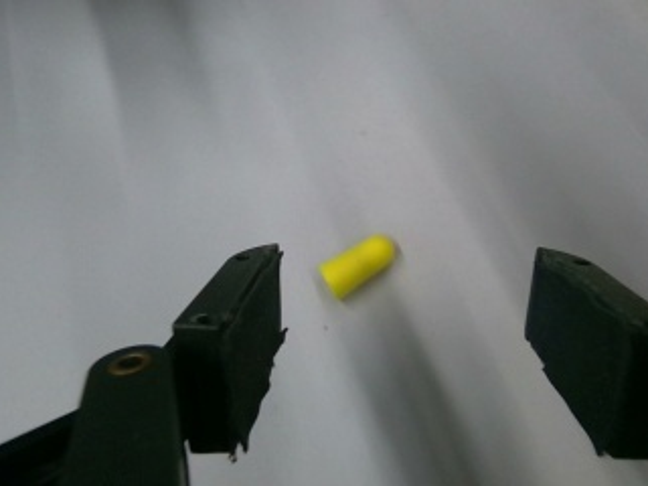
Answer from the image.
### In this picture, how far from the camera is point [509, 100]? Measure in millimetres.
Looking through the camera, point [509, 100] is about 156 mm away.

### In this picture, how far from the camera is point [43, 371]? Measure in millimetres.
Looking through the camera, point [43, 371] is about 160 mm away.

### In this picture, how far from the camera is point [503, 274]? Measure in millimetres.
Looking through the camera, point [503, 274] is about 135 mm away.

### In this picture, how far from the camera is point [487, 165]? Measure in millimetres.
Looking through the camera, point [487, 165] is about 149 mm away.

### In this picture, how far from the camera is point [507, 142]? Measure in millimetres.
Looking through the camera, point [507, 142] is about 151 mm away.

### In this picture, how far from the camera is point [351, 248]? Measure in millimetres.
Looking through the camera, point [351, 248] is about 142 mm away.

